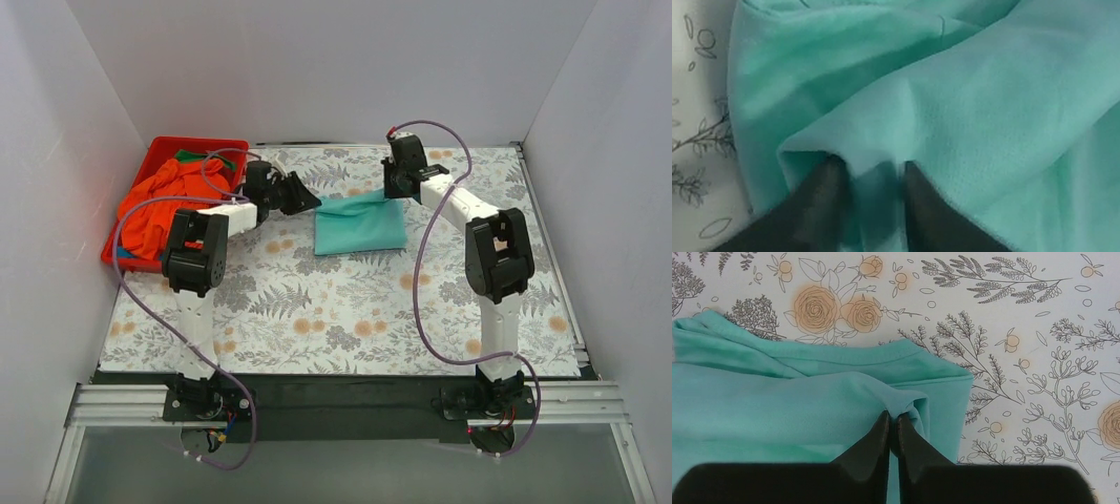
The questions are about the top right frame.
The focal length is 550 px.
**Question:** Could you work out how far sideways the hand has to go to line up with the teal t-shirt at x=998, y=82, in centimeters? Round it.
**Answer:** That's 4 centimeters right.

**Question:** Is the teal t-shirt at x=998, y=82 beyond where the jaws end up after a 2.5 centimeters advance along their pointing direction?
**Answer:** Yep.

